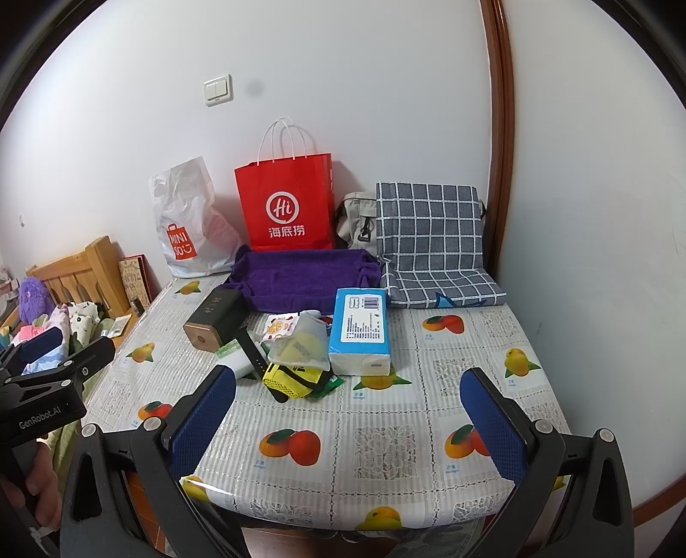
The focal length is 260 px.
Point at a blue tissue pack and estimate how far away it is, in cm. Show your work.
Location: (358, 341)
Edges: (331, 331), (387, 331)
Apparent size = 387 - 331 = 56 px
True size: about 8.6 cm
Depth = focal length * true size / apparent size = 260 * 8.6 / 56 = 39.9 cm
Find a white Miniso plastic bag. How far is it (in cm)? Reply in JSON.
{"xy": [198, 243], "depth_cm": 58.5}
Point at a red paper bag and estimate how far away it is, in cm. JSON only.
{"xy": [287, 196], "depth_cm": 60.4}
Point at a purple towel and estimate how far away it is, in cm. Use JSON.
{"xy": [289, 280], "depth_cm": 62.6}
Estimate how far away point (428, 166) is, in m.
0.669
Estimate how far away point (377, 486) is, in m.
0.253
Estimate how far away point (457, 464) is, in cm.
26.3
